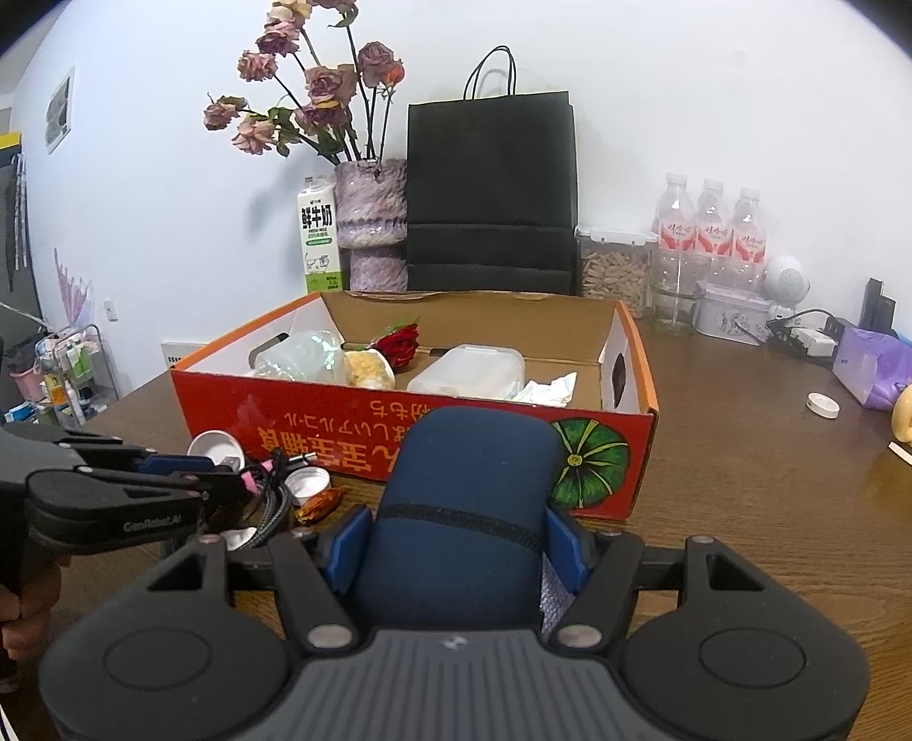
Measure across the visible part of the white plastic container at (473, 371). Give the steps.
Actual size ≈ 7.1 cm
Opposite edges: (428, 367), (524, 376)
Size in pixels = √((524 - 428)² + (376 - 367)²) = 96 px
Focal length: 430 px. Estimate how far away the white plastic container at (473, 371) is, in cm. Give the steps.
Distance from the camera = focal length × actual size / size in pixels = 430 × 7.1 / 96 = 31.8 cm
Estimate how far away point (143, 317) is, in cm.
112.4
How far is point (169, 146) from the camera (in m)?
0.790
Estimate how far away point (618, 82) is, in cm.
47.9
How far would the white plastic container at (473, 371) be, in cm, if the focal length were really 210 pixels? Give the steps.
Distance from the camera = focal length × actual size / size in pixels = 210 × 7.1 / 96 = 15.5 cm
